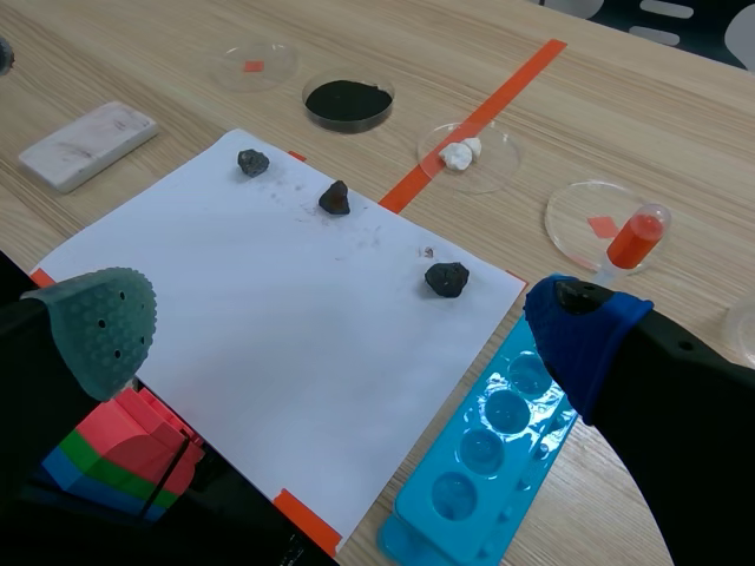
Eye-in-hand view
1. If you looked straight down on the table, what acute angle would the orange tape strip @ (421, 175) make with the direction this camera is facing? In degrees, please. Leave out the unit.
39
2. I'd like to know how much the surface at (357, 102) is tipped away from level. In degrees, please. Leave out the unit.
2
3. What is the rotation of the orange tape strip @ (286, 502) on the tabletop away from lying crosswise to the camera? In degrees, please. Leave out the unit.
37
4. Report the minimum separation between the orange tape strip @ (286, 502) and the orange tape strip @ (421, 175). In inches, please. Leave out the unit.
8.7
